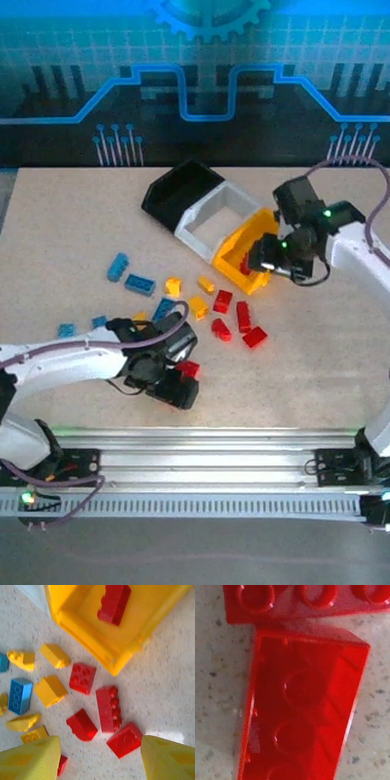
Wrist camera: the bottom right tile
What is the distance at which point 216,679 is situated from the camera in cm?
10.0

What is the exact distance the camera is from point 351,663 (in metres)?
0.085

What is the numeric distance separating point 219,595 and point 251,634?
0.016m

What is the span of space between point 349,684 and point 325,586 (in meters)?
0.030

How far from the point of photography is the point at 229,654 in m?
0.098

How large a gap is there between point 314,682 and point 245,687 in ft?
0.091

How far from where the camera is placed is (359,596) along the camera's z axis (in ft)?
0.249

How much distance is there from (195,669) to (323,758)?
2.06 inches

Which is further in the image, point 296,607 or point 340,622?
point 340,622

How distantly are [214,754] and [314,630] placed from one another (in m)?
0.063

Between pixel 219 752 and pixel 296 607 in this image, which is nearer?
pixel 296 607

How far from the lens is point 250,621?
74mm

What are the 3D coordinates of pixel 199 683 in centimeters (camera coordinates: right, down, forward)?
(-3.2, 0.0, 10.0)

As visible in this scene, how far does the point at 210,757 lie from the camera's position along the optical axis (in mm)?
113

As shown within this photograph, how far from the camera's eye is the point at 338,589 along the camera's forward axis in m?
0.072

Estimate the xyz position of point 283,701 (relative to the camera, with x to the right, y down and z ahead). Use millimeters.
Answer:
(-3, 6, 88)

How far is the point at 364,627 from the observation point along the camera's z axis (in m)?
0.103

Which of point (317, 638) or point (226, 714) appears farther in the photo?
point (226, 714)

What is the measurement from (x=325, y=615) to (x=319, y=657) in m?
0.013

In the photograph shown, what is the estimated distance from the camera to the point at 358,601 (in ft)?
0.253

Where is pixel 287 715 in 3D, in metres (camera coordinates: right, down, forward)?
(-0.002, 0.010, 0.090)
